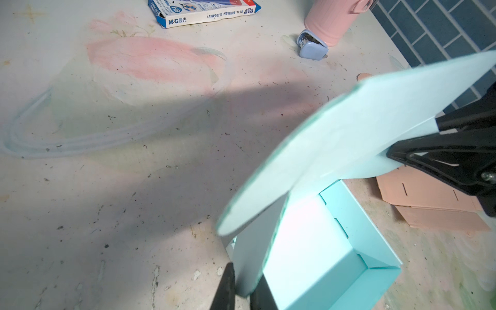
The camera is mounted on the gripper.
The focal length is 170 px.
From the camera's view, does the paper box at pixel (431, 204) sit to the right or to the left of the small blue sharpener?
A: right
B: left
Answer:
A: right
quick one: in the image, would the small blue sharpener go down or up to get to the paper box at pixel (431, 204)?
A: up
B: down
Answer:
B: down
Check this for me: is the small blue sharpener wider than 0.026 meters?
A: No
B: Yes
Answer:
B: Yes
